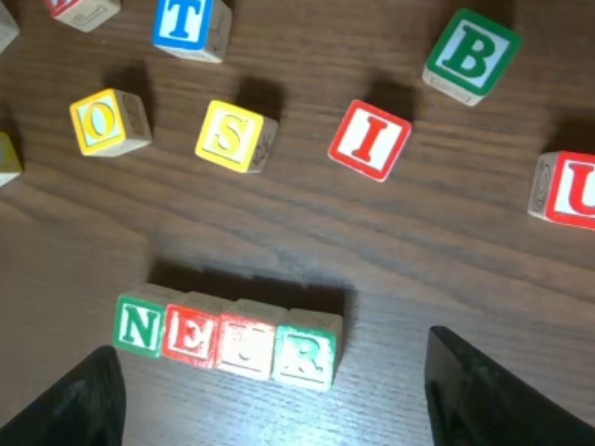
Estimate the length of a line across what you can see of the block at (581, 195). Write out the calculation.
Actual span ≈ 3.0 cm
Opposite edges: (576, 225), (590, 155)
Span in pixels = √((590 - 576)² + (225 - 155)²) = 71 px
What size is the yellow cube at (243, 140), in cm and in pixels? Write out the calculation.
Actual span ≈ 3.8 cm
Opposite edges: (203, 128), (271, 150)
Span in pixels = √((271 - 203)² + (150 - 128)²) = 71 px
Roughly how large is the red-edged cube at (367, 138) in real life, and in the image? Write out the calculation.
Actual span ≈ 3.0 cm
Opposite edges: (340, 125), (398, 154)
Span in pixels = √((398 - 340)² + (154 - 125)²) = 65 px
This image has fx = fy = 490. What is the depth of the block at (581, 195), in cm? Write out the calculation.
Depth = focal length · actual span / span in pixels = 490 · 3.0 / 71 = 20.7 cm
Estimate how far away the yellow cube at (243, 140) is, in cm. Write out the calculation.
Depth = focal length · actual span / span in pixels = 490 · 3.8 / 71 = 26.2 cm
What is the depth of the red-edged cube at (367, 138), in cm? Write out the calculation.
Depth = focal length · actual span / span in pixels = 490 · 3.0 / 65 = 22.6 cm
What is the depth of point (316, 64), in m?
0.258
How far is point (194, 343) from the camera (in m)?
0.255
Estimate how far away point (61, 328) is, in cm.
31.5
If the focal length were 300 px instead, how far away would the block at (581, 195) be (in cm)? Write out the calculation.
Depth = focal length · actual span / span in pixels = 300 · 3.0 / 71 = 12.7 cm
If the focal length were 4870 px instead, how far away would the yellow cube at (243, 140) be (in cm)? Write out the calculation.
Depth = focal length · actual span / span in pixels = 4870 · 3.8 / 71 = 260.6 cm
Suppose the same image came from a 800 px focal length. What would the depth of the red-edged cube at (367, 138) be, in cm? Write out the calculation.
Depth = focal length · actual span / span in pixels = 800 · 3.0 / 65 = 36.9 cm
